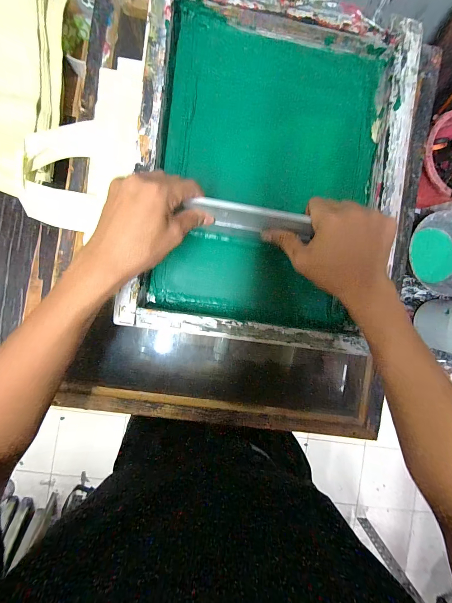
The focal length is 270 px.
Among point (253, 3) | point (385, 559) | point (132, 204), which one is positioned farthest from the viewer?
point (385, 559)

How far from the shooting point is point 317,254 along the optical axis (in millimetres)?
273

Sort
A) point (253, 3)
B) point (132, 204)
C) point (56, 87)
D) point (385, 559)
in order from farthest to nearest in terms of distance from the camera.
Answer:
point (385, 559) > point (56, 87) > point (253, 3) > point (132, 204)

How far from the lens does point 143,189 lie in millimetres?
228

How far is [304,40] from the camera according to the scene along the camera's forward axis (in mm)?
346

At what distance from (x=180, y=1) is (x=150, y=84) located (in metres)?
0.133

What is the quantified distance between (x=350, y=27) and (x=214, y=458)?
65.7 centimetres

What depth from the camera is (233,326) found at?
34.4 centimetres

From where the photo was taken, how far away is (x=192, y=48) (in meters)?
0.336

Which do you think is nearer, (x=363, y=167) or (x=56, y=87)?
(x=363, y=167)

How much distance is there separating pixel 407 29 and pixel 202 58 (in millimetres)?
270

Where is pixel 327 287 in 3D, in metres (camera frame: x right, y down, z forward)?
(0.108, -0.016, 0.280)

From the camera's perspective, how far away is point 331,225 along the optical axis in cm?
25.9

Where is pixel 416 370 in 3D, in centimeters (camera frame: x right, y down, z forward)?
(19.3, 6.9, 27.2)

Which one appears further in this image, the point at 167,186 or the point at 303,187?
the point at 303,187

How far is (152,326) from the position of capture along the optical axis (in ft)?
1.109

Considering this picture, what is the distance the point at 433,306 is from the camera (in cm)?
51.9

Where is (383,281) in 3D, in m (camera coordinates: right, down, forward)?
(0.163, -0.022, 0.272)

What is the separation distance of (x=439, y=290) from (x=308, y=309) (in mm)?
336

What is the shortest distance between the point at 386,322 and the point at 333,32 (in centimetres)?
38.8

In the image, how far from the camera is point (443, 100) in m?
0.451

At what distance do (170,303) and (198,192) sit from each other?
161 millimetres

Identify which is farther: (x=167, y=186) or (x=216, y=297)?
(x=216, y=297)
